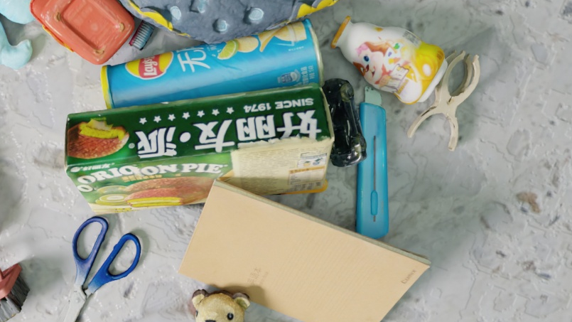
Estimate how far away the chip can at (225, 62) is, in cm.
64.7
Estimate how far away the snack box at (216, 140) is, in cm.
62.6
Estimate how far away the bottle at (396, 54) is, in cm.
64.4
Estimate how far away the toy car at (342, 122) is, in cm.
66.1
